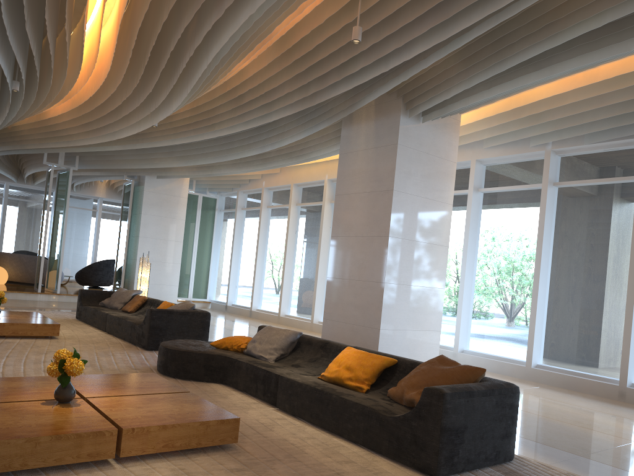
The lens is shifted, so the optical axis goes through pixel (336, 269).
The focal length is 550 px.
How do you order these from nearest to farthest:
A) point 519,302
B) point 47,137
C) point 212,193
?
point 519,302, point 47,137, point 212,193

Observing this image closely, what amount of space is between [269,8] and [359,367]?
350 centimetres

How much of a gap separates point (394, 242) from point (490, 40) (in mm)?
2815

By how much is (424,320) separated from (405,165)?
7.23 ft

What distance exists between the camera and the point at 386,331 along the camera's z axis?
7399 millimetres

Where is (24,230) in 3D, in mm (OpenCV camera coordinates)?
(-11260, -1425, 19842)

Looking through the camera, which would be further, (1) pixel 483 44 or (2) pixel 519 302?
(2) pixel 519 302

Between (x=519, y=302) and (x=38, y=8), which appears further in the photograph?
(x=519, y=302)

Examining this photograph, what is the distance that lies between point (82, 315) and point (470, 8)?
8.42 m

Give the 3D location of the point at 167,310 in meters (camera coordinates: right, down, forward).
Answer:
(-2.34, 0.57, 7.61)

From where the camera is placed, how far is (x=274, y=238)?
14.5 metres

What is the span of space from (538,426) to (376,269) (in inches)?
118

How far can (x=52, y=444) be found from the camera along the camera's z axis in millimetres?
3004

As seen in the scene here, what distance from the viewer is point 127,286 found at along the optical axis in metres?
15.2

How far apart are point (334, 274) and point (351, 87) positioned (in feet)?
9.18

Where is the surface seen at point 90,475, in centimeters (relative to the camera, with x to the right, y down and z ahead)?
(-136, 114, 305)

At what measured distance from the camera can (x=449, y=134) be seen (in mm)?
8034

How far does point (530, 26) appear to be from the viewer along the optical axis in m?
5.08

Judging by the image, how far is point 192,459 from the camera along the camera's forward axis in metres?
3.46

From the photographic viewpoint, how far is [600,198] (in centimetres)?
788

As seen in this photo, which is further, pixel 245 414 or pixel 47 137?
pixel 47 137

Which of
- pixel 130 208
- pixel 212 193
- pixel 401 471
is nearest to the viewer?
pixel 401 471

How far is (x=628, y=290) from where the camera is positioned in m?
7.26
